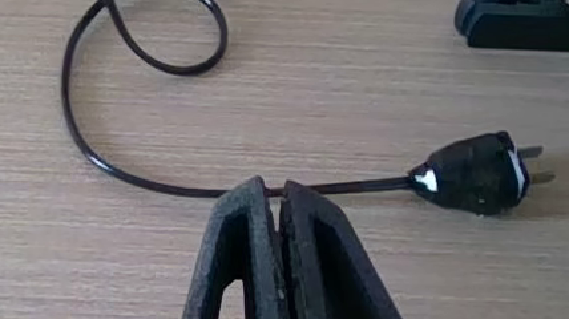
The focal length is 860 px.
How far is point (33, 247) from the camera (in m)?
0.35
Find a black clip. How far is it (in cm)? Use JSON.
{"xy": [509, 19], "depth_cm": 42.2}
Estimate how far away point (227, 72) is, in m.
0.41
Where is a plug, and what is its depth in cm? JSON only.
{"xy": [473, 178], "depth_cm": 36.7}
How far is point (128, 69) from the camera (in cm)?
40.9
